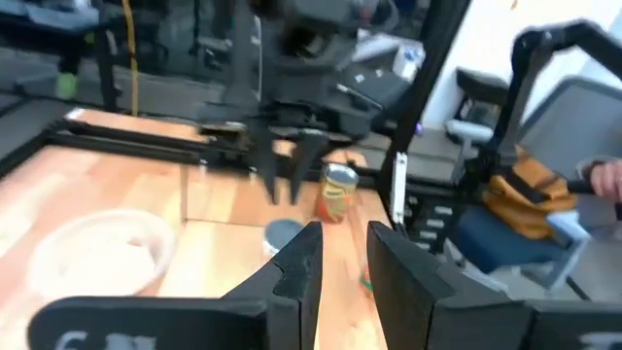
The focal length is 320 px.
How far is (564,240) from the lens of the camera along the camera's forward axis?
3.861ft

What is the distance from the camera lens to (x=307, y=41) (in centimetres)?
29.6

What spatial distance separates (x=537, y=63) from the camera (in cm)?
66.2

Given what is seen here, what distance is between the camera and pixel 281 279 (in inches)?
2.57

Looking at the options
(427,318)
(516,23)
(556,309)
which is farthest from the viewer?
(516,23)

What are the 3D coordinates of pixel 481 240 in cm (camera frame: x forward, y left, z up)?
(122.0, -65.4, -24.3)

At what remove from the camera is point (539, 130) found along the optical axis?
134.4cm

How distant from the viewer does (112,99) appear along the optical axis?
2141 mm

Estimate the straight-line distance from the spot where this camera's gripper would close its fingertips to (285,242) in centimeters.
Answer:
32.1

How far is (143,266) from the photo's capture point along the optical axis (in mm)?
437

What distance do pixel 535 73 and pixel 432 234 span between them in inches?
17.56

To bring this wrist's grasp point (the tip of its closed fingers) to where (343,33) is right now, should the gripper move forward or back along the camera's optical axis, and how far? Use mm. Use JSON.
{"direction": "forward", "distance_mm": 183}

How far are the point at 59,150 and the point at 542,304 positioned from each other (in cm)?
80.9

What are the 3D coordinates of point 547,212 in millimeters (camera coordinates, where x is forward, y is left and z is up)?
(1194, -897, -131)

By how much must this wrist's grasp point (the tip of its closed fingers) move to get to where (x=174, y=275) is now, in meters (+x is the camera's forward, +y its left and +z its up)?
(0.298, 0.192, -0.108)

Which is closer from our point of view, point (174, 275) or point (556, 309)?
point (556, 309)

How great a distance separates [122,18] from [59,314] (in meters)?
2.526

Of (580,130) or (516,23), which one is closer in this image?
(580,130)

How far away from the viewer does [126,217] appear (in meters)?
0.460

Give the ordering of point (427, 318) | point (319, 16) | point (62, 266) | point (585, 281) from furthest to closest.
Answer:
point (585, 281) > point (62, 266) > point (319, 16) > point (427, 318)

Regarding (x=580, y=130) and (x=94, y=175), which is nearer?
(x=94, y=175)

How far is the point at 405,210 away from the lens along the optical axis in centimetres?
81.8

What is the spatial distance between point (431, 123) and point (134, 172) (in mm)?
3407

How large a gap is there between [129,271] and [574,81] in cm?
161.0

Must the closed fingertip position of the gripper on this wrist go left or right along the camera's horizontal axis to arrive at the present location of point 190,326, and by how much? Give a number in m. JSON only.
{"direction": "left", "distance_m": 0.024}

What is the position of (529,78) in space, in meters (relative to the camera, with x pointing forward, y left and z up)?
(0.676, -0.468, 0.218)

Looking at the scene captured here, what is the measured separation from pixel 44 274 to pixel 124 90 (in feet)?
7.868
